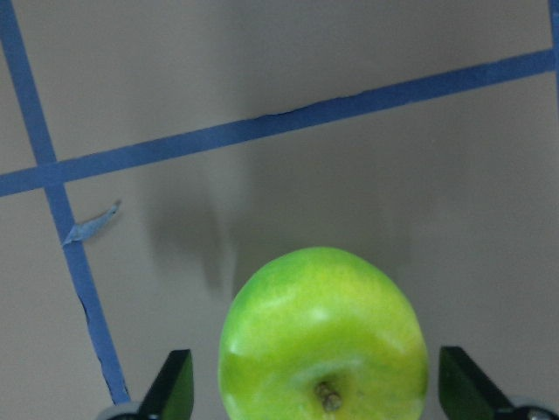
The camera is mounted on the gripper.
(1) Camera distance of the green apple? [cm] Number only.
Solution: 14.1
(2) how much do we translate the arm in the plane normal to the approach direction to target the green apple
[cm] Number only. Use signs: + is left and up.
Solution: [-0.2, 1.4]
